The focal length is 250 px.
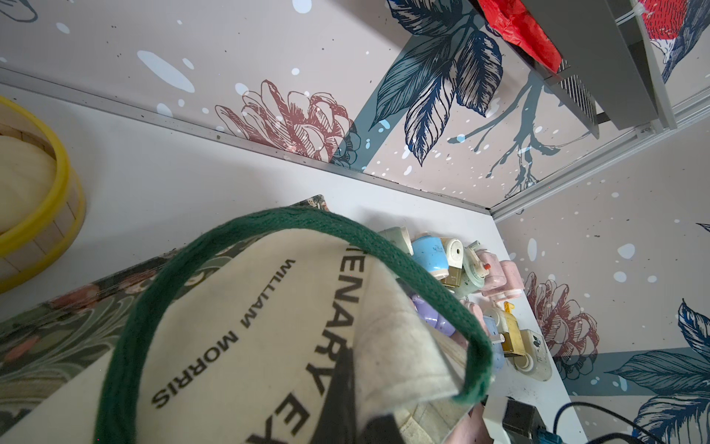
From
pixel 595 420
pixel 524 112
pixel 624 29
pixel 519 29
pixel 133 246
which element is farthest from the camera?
pixel 595 420

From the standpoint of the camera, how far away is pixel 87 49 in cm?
29.2

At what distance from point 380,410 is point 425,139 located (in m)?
0.53

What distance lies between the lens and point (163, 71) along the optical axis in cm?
32.9

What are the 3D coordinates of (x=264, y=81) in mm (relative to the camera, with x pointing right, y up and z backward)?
(-131, 187, -366)

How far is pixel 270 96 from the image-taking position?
0.39 metres

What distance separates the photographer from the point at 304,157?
48.2 centimetres

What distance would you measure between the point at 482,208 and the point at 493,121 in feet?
1.28

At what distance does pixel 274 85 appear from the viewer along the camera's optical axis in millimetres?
374

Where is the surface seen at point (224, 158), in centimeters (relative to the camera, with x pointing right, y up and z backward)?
(-19.5, 8.4, -37.5)

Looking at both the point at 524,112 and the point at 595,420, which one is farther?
the point at 595,420

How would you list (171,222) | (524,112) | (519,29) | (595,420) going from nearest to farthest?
1. (519,29)
2. (171,222)
3. (524,112)
4. (595,420)

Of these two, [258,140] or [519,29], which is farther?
[258,140]

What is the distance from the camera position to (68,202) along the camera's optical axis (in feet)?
0.72

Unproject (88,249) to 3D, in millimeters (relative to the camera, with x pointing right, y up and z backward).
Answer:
(-265, -30, -248)

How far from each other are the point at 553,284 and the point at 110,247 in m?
0.97

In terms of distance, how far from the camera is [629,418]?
576 mm

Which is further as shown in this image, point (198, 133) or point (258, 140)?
point (258, 140)

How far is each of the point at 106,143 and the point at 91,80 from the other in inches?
3.67

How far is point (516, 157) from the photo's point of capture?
25.56 inches

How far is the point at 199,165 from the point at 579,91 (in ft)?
1.70

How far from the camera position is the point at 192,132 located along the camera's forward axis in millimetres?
368

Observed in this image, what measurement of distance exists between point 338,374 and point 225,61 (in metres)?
0.39
